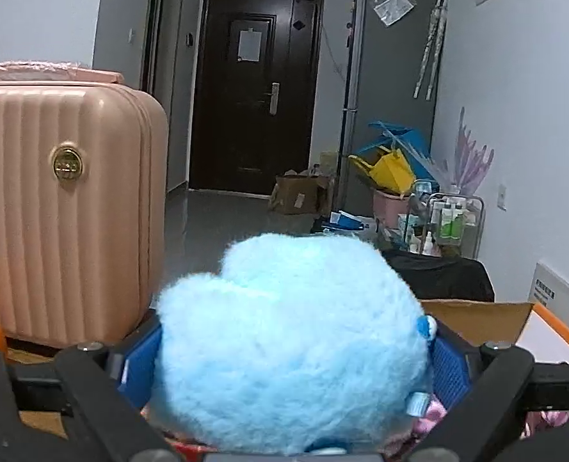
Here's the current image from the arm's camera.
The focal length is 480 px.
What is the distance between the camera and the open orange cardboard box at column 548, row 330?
The open orange cardboard box at column 548, row 330 appears at a camera distance of 15.8 inches.
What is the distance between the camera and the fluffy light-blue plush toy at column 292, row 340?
The fluffy light-blue plush toy at column 292, row 340 appears at a camera distance of 4.6 inches.
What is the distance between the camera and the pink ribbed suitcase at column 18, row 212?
The pink ribbed suitcase at column 18, row 212 appears at a camera distance of 13.9 inches.
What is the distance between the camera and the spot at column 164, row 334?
The spot at column 164, row 334 appears at a camera distance of 4.9 inches.
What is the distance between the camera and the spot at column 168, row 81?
The spot at column 168, row 81 appears at a camera distance of 148.4 inches.
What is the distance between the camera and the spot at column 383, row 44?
The spot at column 383, row 44 appears at a camera distance of 108.3 inches.
